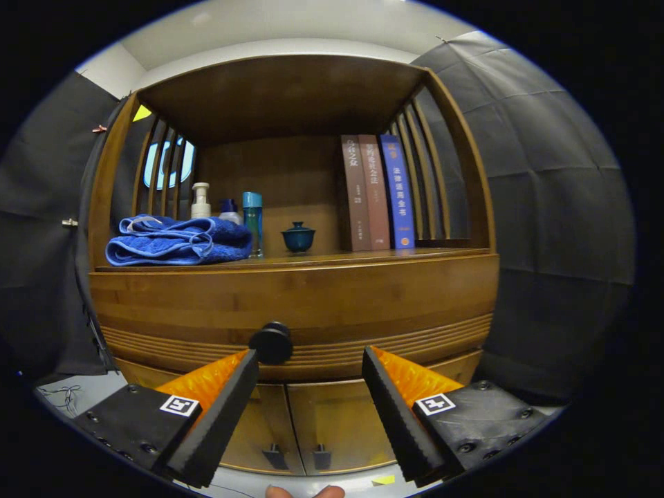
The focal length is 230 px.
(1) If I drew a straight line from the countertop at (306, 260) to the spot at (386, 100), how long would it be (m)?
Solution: 0.445
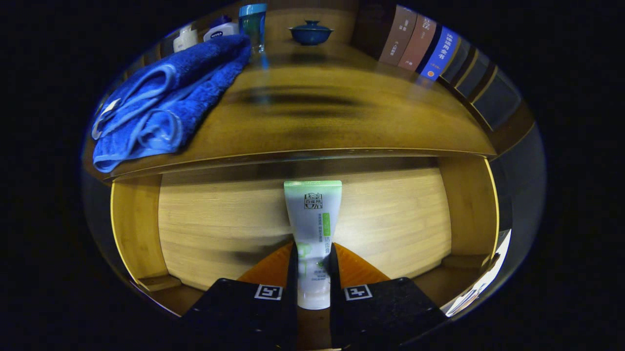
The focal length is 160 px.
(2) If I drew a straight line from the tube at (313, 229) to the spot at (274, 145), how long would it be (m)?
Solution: 0.076
